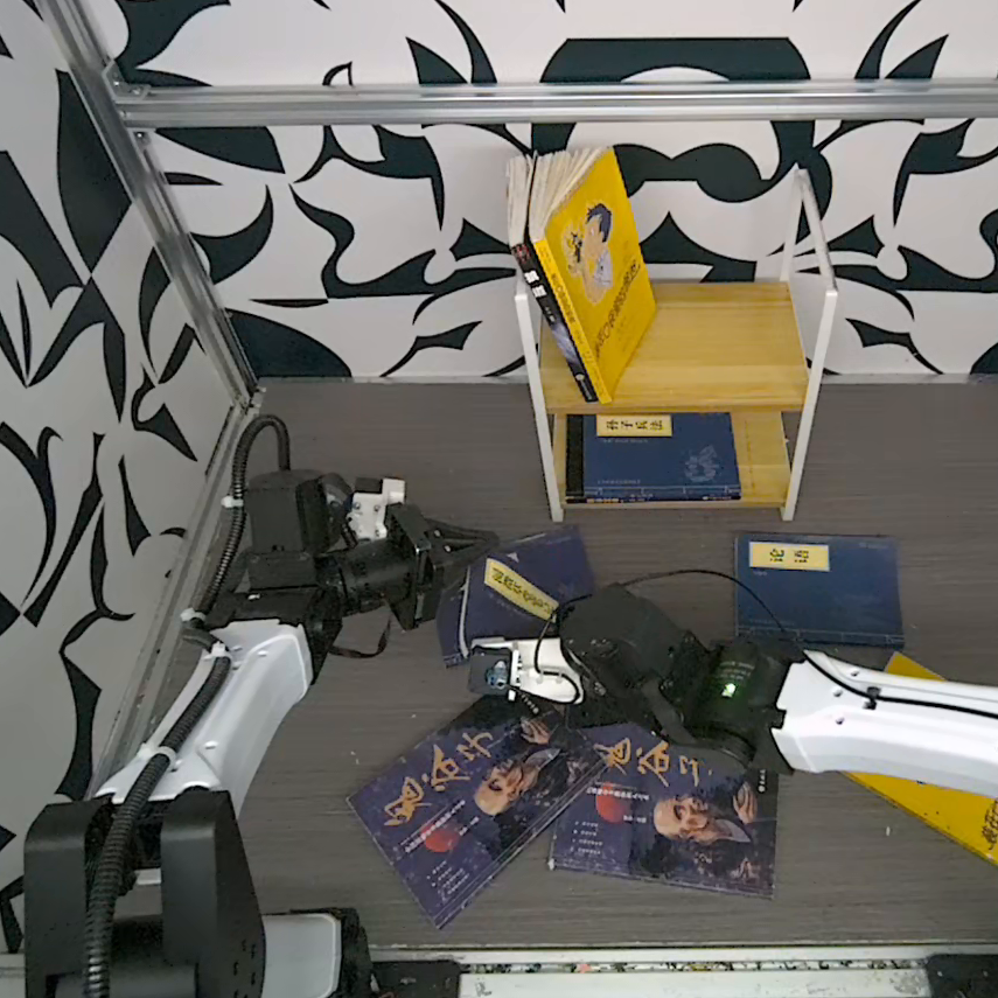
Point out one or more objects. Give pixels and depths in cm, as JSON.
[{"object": "wooden white frame bookshelf", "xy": [716, 400], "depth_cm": 94.2}, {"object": "black book leaning on shelf", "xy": [528, 253], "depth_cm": 78.4}]
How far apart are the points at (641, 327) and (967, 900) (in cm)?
65.7
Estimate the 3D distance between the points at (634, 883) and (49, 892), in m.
0.520
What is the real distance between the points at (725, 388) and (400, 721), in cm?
49.0
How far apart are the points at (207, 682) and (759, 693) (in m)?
0.339
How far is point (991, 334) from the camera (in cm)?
124.6
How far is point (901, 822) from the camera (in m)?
0.861
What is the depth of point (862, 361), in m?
1.264
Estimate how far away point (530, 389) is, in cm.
90.0
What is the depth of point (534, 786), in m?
0.857
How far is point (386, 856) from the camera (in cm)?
82.1
